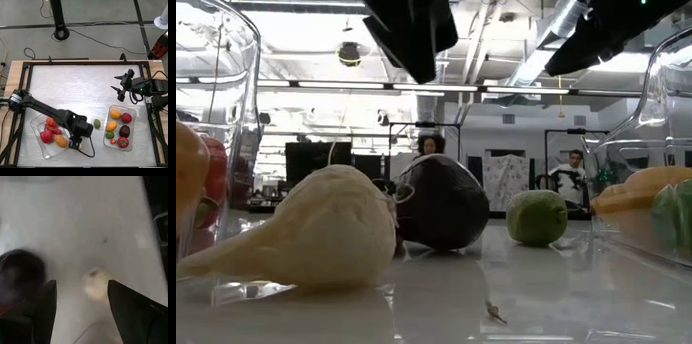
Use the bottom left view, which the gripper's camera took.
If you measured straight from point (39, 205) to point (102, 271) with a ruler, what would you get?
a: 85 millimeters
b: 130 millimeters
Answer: b
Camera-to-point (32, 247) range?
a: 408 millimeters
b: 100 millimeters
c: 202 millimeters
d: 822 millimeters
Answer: c
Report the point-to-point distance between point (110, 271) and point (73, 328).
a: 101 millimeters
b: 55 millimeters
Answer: a
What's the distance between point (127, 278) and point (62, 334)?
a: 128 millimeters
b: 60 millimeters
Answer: a
